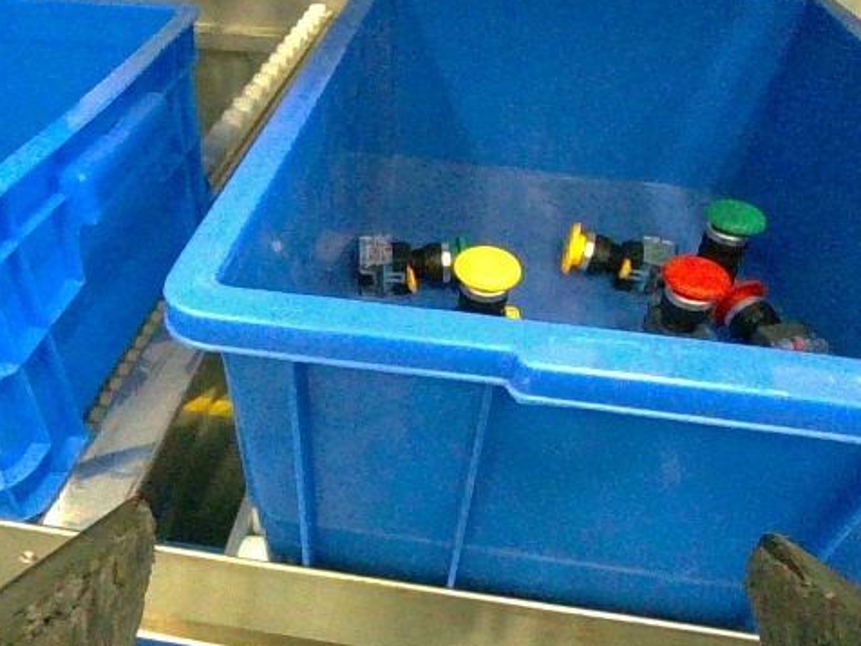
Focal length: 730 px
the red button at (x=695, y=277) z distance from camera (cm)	45.2
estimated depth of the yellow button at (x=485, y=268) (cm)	43.0
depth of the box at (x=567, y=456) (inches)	9.9
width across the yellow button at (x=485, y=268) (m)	0.040
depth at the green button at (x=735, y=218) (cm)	49.1
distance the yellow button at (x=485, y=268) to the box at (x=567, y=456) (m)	0.200
